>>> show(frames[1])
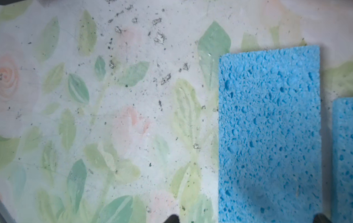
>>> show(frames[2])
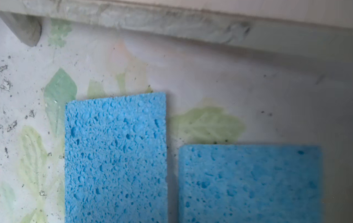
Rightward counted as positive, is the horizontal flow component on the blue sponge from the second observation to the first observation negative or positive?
positive
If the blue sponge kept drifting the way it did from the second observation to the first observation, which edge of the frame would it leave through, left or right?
right
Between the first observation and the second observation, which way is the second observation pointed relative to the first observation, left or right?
right
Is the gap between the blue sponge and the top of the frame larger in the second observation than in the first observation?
yes
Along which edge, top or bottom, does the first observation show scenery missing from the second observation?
bottom
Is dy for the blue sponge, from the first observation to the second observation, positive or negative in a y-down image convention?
positive
